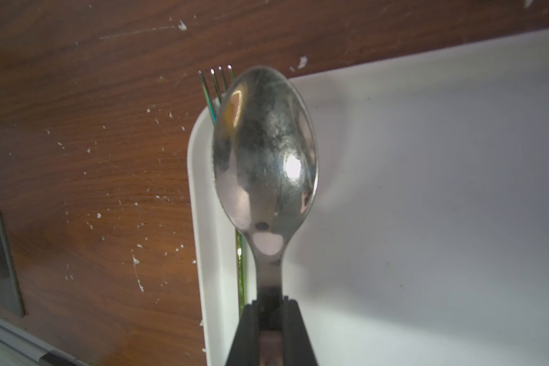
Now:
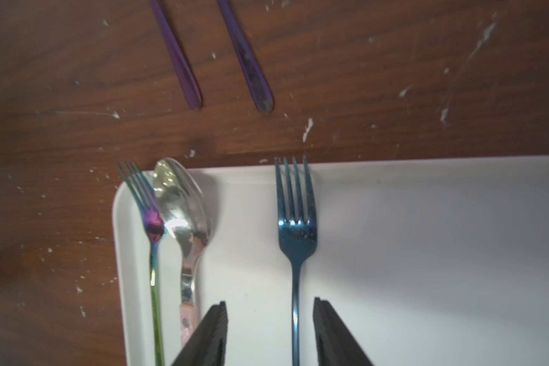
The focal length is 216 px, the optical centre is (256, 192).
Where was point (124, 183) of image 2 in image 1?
[206, 110]
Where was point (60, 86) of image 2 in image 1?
[104, 1]
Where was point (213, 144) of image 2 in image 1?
[341, 40]
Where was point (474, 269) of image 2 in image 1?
out of view
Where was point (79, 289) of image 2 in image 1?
[135, 260]
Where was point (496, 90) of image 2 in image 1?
out of view
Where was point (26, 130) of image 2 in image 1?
[64, 71]
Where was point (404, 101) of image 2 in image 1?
out of view
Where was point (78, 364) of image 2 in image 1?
[136, 343]
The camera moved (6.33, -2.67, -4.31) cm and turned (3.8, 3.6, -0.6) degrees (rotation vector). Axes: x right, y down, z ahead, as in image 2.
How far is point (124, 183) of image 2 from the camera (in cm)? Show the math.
In image 1: (206, 110)
Lens distortion: small, but non-square pixels can throw off triangulation
Depth ~ 15.7 cm
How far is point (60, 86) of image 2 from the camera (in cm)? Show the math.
In image 1: (104, 1)
Lens distortion: small, but non-square pixels can throw off triangulation
Depth ~ 19.6 cm
